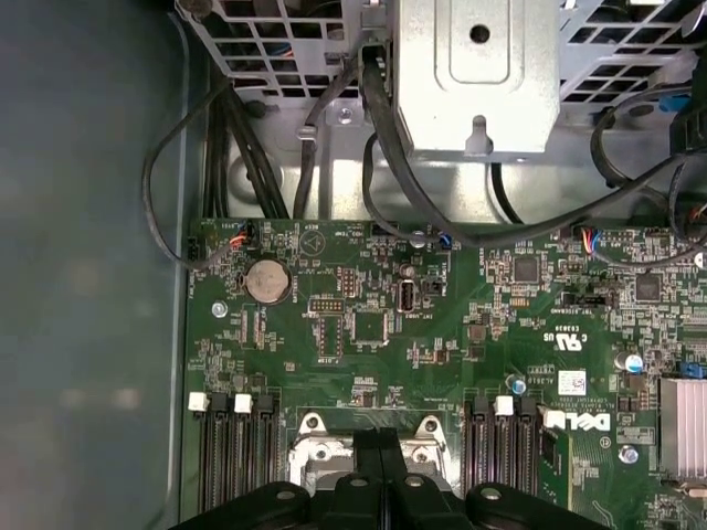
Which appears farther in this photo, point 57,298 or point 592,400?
point 592,400

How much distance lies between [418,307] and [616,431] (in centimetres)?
11.0

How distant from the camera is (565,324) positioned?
20.7 centimetres

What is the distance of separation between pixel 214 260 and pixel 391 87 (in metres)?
0.11

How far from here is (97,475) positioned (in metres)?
0.15

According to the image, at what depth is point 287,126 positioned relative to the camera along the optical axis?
0.23 metres

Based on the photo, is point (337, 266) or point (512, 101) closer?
point (512, 101)

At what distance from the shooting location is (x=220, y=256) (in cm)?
21.2

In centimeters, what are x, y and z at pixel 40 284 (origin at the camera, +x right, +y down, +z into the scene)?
(-8.6, 0.4, 12.0)

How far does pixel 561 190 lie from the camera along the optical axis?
22.3 centimetres

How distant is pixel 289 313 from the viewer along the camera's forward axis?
21.0 centimetres

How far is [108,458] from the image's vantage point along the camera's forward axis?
15.4 cm

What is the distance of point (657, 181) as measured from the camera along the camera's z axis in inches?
8.04

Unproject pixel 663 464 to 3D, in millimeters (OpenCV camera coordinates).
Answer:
(144, 90, 200)

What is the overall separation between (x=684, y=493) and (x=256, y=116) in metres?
0.28

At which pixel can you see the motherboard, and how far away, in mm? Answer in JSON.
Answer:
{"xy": [365, 320], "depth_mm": 209}

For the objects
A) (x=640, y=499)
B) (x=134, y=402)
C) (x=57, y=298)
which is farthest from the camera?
(x=640, y=499)

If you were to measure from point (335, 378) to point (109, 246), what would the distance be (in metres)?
0.11
